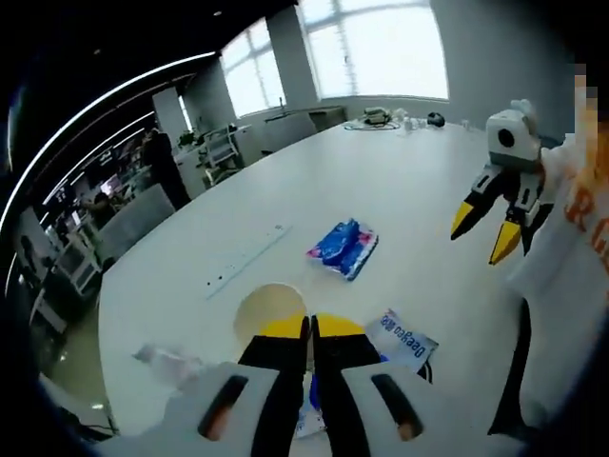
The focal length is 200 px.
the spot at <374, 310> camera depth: 29 cm.
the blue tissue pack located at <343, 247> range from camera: 38 cm.
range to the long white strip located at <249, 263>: 44 cm.
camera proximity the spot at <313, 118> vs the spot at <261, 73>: The spot at <313, 118>.
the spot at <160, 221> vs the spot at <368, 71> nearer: The spot at <160, 221>.
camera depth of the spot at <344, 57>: 182 cm.
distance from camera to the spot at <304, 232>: 48 cm.
